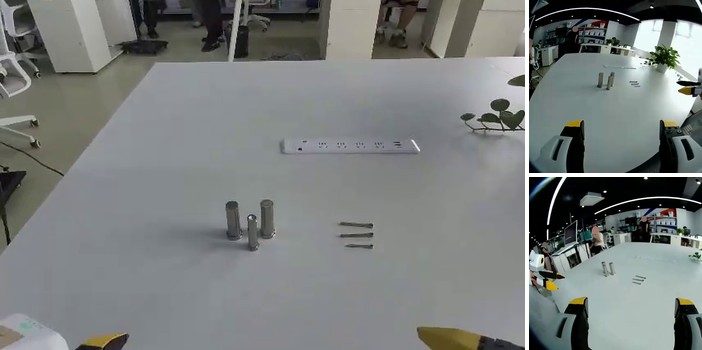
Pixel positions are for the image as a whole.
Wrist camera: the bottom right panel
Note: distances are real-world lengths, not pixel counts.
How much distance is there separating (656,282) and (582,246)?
2164 mm

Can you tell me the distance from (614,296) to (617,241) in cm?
353.5

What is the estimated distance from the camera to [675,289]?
220 millimetres

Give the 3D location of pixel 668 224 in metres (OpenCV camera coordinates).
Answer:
(3.197, -2.523, 3.485)

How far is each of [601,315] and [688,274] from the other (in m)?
0.432

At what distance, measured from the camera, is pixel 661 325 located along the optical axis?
0.122 metres

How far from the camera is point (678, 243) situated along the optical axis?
1933 mm

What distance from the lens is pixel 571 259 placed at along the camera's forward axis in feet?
8.039

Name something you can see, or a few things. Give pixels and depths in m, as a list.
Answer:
- cotter pins [638, 279]: 0.326 m
- metal pins [612, 269]: 0.388 m

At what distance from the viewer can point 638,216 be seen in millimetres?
4515

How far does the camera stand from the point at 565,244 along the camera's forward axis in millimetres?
846

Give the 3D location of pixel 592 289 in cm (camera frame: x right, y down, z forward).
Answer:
(-10.7, 11.4, 31.9)

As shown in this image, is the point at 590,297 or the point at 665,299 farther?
the point at 590,297

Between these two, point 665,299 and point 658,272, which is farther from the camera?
point 658,272

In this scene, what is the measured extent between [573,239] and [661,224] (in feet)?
16.266

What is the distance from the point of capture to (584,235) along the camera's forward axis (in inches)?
70.66

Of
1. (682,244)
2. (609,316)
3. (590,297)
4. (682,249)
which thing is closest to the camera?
(609,316)

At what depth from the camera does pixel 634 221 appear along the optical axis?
3.579m
